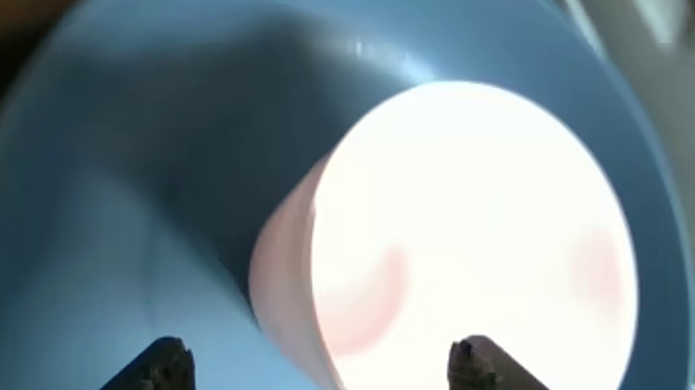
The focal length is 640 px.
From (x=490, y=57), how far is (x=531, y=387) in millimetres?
154

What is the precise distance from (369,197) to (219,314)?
0.297 feet

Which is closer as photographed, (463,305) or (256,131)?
(463,305)

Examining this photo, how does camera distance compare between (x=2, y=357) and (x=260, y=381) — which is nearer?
(x=2, y=357)

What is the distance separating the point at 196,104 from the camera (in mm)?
196

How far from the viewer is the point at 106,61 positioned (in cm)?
15.8

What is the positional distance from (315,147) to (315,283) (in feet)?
0.335

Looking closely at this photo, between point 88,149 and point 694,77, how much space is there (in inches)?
7.32

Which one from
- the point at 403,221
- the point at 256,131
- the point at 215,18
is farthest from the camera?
the point at 256,131

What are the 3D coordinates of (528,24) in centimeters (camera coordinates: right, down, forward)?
(5.8, -5.5, 20.3)

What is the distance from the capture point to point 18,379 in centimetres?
13.8

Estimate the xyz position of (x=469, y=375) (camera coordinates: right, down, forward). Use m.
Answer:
(0.016, 0.024, 0.088)

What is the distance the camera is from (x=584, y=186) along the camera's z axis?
140 millimetres

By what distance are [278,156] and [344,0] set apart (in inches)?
2.17

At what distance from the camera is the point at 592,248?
13.6 centimetres

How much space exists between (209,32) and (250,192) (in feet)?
0.169

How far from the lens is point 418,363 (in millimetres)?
121

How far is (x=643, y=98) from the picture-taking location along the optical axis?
0.722 feet

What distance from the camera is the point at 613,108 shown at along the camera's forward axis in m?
0.206

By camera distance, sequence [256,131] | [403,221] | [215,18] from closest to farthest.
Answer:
[403,221] → [215,18] → [256,131]

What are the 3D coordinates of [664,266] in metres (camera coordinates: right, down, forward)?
(0.098, 0.022, 0.203)

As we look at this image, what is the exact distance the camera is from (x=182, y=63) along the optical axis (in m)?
0.184

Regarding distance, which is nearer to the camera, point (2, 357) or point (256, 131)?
point (2, 357)
